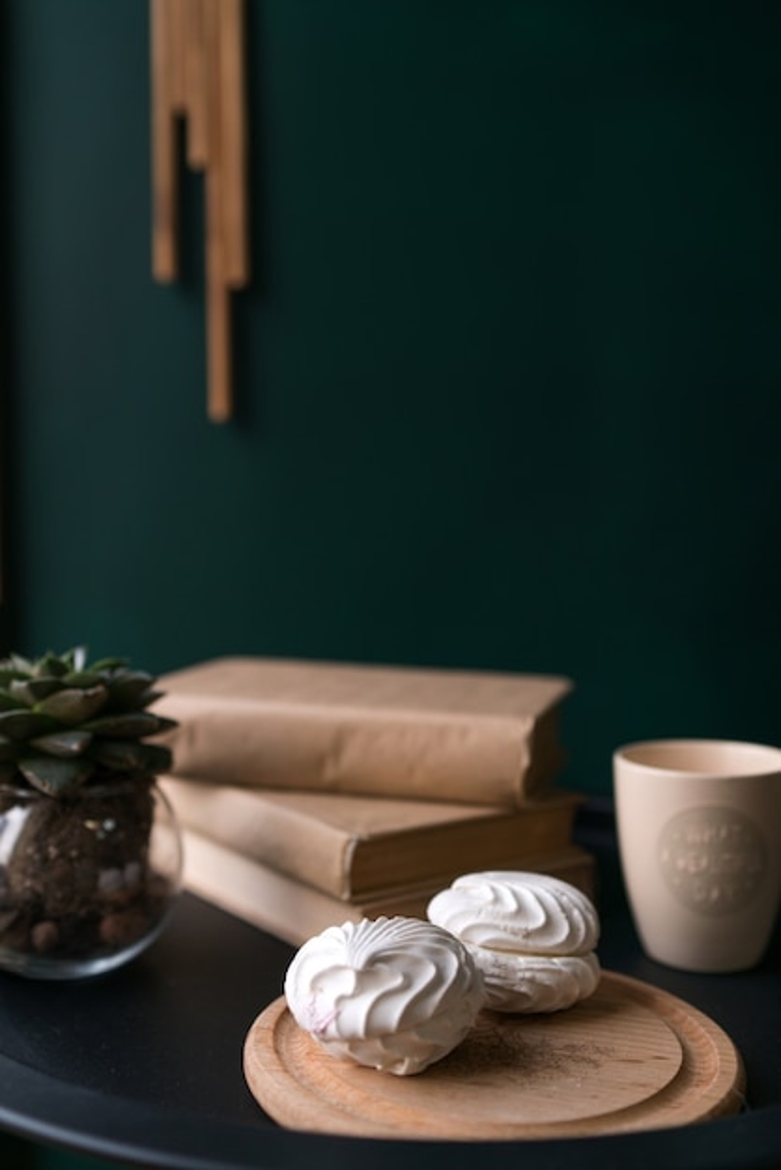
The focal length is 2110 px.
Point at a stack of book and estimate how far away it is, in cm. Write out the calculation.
Position in the image: (361, 785)
Edge pixels: (163, 785), (570, 793)
Size in pixels = √((570 - 163)² + (793 - 785)²) = 407 px
Actual size ≈ 17.7 cm
Distance = focal length · actual size / size in pixels = 2110 · 17.7 / 407 = 91.8 cm
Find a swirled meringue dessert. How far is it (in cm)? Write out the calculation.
Position in the image: (385, 993)
Edge pixels: (284, 984), (484, 1000)
Size in pixels = √((484 - 284)² + (1000 - 984)²) = 201 px
Actual size ≈ 6.8 cm
Distance = focal length · actual size / size in pixels = 2110 · 6.8 / 201 = 71.4 cm
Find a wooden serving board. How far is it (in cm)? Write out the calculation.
Position in the image: (514, 1073)
Edge pixels: (253, 1088), (738, 1062)
Size in pixels = √((738 - 253)² + (1088 - 1062)²) = 486 px
Actual size ≈ 16.5 cm
Distance = focal length · actual size / size in pixels = 2110 · 16.5 / 486 = 71.6 cm
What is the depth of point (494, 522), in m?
1.192
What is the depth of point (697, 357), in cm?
111.9
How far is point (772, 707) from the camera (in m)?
1.117
